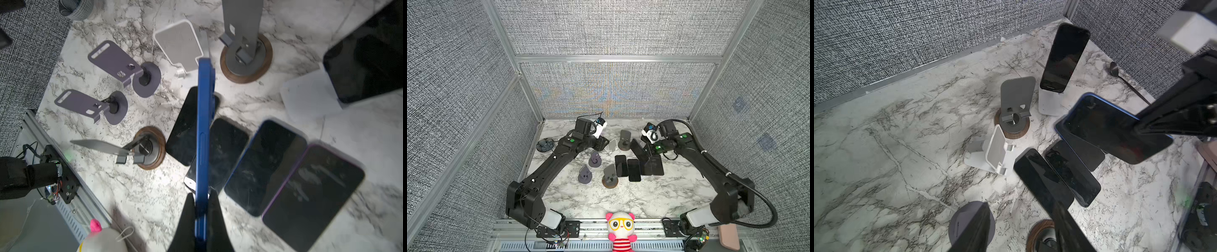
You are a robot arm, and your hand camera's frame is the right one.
Prompt: is the white block phone stand at (1050,102) on the gripper's right side
Return a boolean.
Response: true

Prompt: is the empty white stand at (995,152) on the gripper's right side
Return a boolean.
Response: false

Prompt: How far does the hand have to reach forward to get level with the empty white stand at (995,152) (centimetres)?
Response: 15.3 centimeters

Prompt: Tell me whether the jaws would still fall short of the white block phone stand at (1050,102) once pushed 16 centimeters along their axis. Return a boolean.
Response: true

